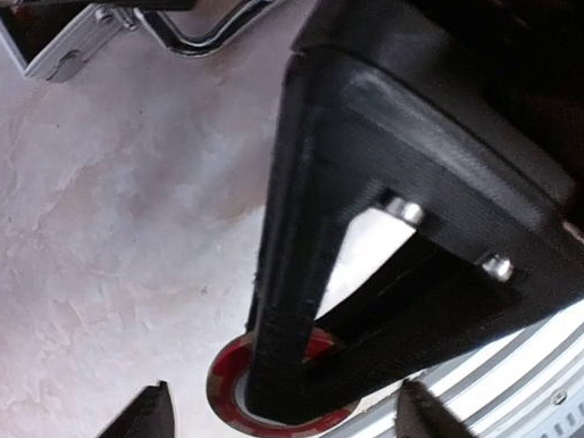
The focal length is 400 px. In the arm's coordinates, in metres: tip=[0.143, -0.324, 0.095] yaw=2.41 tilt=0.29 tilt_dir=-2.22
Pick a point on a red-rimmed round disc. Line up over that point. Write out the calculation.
Red-rimmed round disc: at (226, 386)
Where the gripper would land: (283, 404)
Error right in the image ≈ -0.013 m
Error up in the image ≈ 0.011 m
Image right, in the arm's axes = (cos(yaw), sin(yaw)) = (cos(2.41), sin(2.41)) = (-0.744, 0.668)
Image up, in the arm's axes = (-sin(yaw), cos(yaw)) = (-0.668, -0.744)
Move = error right × image right + error up × image up = -0.013 × (-0.744, 0.668) + 0.011 × (-0.668, -0.744) = (0.002, -0.017) m
Target = tip + move = (0.143, -0.324) + (0.002, -0.017) = (0.145, -0.341) m
Length of the move = √(0.002² + (-0.017)²) = 0.017 m
Already lined up (within 0.02 m)? 0.017 < 0.02, so yes
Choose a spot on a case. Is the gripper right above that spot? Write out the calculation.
Case: at (61, 51)
Where the gripper would land: (283, 404)
Error right in the image ≈ -0.090 m
Error up in the image ≈ 0.106 m
Image right, in the arm's axes = (cos(yaw), sin(yaw)) = (cos(2.41), sin(2.41)) = (-0.744, 0.668)
Image up, in the arm's axes = (-sin(yaw), cos(yaw)) = (-0.668, -0.744)
Move = error right × image right + error up × image up = -0.090 × (-0.744, 0.668) + 0.106 × (-0.668, -0.744) = (-0.004, -0.139) m
Target = tip + move = (0.143, -0.324) + (-0.004, -0.139) = (0.139, -0.463) m
Length of the move = √((-0.004)² + (-0.139)²) = 0.139 m
Lined up (within 0.02 m)? 0.139 ≥ 0.02, so no
